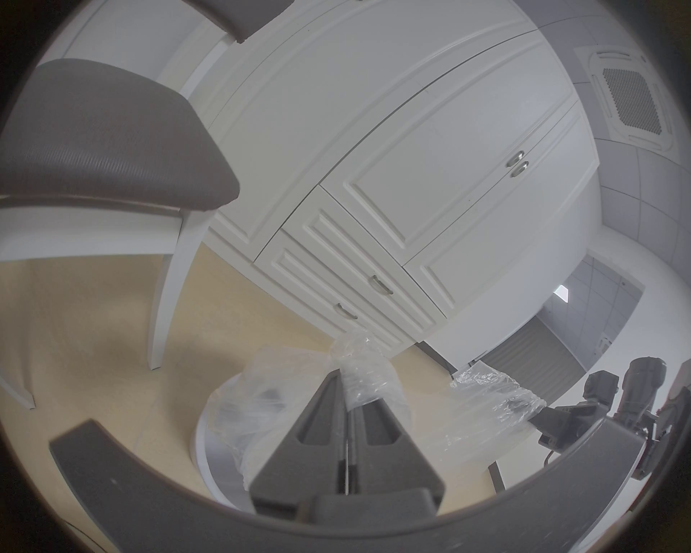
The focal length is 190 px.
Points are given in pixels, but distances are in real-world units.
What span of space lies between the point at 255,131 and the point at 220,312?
55.2 centimetres

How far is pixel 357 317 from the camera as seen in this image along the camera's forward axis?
769mm

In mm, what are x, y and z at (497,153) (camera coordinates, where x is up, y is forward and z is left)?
(425, 451, -524)

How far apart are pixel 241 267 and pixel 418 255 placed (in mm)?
663

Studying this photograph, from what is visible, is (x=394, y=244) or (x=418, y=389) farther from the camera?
(x=418, y=389)

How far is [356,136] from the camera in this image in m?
0.451

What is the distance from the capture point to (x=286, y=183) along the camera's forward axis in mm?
511

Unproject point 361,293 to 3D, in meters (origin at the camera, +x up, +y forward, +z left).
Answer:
(-0.061, 0.702, -0.061)

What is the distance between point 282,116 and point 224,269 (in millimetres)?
548

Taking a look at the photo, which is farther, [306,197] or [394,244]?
[394,244]

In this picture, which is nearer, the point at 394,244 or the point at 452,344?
the point at 394,244

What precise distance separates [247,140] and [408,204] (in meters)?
0.537

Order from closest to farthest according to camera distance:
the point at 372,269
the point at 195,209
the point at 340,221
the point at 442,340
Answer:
1. the point at 195,209
2. the point at 340,221
3. the point at 372,269
4. the point at 442,340

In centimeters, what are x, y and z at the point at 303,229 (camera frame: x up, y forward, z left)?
(15.4, 58.0, 13.3)

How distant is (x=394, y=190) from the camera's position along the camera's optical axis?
532mm

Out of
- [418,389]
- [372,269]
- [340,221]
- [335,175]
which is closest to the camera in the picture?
[335,175]

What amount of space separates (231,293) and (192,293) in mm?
138

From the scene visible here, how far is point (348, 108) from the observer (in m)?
0.410

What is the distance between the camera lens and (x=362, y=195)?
0.538 metres

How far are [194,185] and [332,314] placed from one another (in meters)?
0.704

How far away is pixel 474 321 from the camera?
1.574 meters

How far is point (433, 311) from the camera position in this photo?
761 millimetres

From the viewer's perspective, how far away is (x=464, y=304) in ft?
2.482
